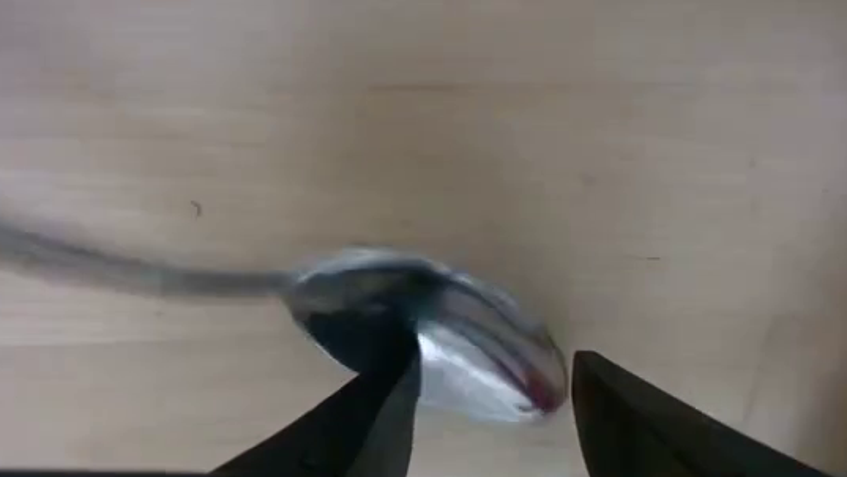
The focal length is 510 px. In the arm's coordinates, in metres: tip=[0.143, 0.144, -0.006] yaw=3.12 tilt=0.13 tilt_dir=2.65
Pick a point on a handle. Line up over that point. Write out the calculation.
Handle: pixel (82, 259)
Spot straight below the gripper: (494, 365)
Error right in the picture ≈ -0.081 m
Error up in the picture ≈ 0.025 m
Picture right, in the arm's axes = (cos(yaw), sin(yaw)) = (cos(3.12), sin(3.12)) = (-1.000, 0.022)
Picture up, in the arm's axes = (-sin(yaw), cos(yaw)) = (-0.022, -1.000)
Move = error right · picture right + error up · picture up = -0.081 · (-1.000, 0.022) + 0.025 · (-0.022, -1.000) = (0.080, -0.027) m
Target = tip + move = (0.143, 0.144) + (0.080, -0.027) = (0.223, 0.117) m
Length of the move = √(0.080² + (-0.027)²) = 0.084 m
Lined up already (within 0.02 m)? 0.084 ≥ 0.02, so no
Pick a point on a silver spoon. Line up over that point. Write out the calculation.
Silver spoon: pixel (414, 326)
Spot straight below the gripper: (494, 365)
Error right in the picture ≈ -0.017 m
Error up in the picture ≈ 0.011 m
Picture right, in the arm's axes = (cos(yaw), sin(yaw)) = (cos(3.12), sin(3.12)) = (-1.000, 0.022)
Picture up, in the arm's axes = (-sin(yaw), cos(yaw)) = (-0.022, -1.000)
Move = error right · picture right + error up · picture up = -0.017 · (-1.000, 0.022) + 0.011 · (-0.022, -1.000) = (0.017, -0.011) m
Target = tip + move = (0.143, 0.144) + (0.017, -0.011) = (0.160, 0.133) m
Length of the move = √(0.017² + (-0.011)²) = 0.02025 m
Lined up already (within 0.02 m)? 0.02025 ≥ 0.02, so no
